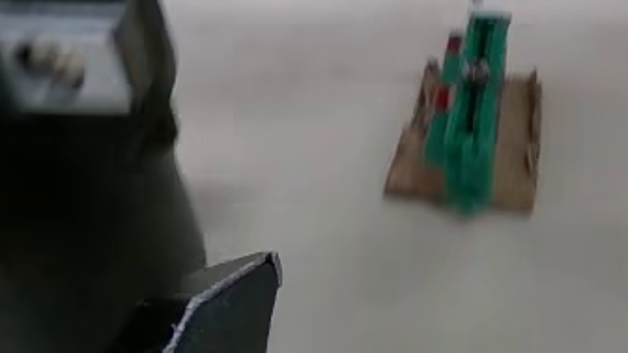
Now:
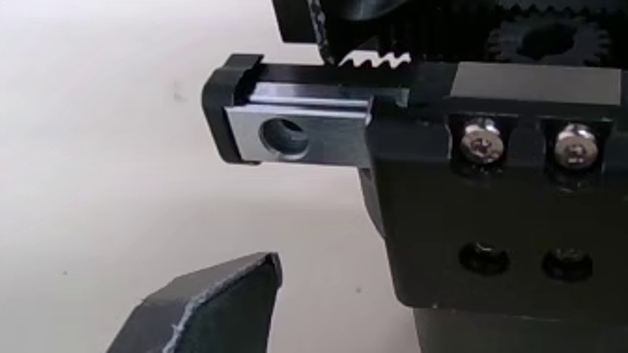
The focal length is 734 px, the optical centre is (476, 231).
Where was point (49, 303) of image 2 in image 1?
out of view
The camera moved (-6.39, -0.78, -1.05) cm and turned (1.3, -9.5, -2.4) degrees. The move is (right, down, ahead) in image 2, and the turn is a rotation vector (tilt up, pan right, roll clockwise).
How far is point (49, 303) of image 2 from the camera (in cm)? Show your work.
In image 1: out of view, so can't triangulate
Depth ≈ 15.5 cm
